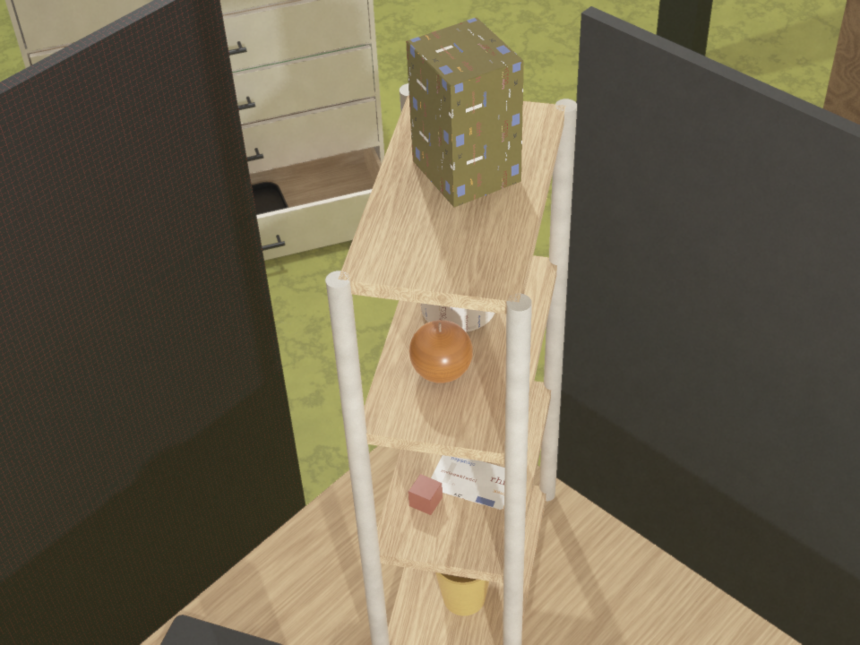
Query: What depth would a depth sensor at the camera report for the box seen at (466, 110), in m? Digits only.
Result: 1.07
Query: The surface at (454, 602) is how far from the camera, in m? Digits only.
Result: 1.50
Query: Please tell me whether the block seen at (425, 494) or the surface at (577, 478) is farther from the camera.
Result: surface at (577, 478)
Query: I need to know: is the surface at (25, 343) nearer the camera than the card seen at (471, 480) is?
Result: no
